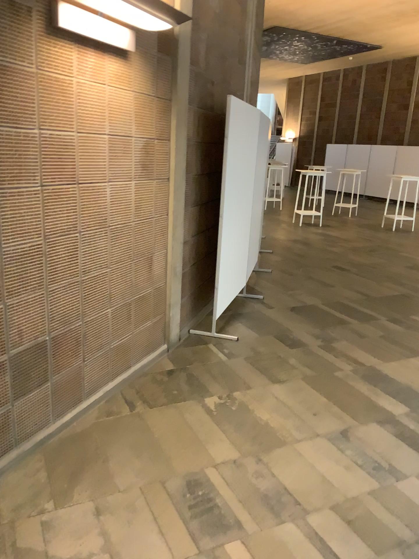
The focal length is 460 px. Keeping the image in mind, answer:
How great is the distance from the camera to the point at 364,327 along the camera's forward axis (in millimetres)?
4336

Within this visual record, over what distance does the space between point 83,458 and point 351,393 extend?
178 cm

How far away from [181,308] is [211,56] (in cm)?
209

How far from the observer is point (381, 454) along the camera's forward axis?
248 cm

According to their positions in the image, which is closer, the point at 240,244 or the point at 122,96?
the point at 122,96

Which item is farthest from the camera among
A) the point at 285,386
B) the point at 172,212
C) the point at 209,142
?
the point at 209,142

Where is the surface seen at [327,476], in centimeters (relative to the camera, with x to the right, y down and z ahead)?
(58, 98, 229)

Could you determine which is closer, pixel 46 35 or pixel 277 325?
pixel 46 35

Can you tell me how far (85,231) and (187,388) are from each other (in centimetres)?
126

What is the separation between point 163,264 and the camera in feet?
11.1

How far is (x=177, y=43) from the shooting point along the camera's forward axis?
3.07m

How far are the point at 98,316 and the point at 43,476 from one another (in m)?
0.90

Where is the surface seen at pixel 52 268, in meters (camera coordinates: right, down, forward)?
(-0.79, -0.05, 2.32)

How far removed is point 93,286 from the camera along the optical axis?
265cm

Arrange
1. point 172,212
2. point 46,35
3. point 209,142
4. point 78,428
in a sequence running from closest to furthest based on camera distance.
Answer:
point 46,35 < point 78,428 < point 172,212 < point 209,142

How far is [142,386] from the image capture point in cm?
308

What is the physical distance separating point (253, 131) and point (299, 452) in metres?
2.86

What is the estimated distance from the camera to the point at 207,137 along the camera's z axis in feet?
13.2

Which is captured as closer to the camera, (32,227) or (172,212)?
(32,227)

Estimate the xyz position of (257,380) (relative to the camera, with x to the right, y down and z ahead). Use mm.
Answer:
(331, 717, 3250)

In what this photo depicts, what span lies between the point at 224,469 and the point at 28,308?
1249 mm

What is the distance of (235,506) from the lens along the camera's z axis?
2076 mm

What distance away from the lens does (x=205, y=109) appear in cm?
388
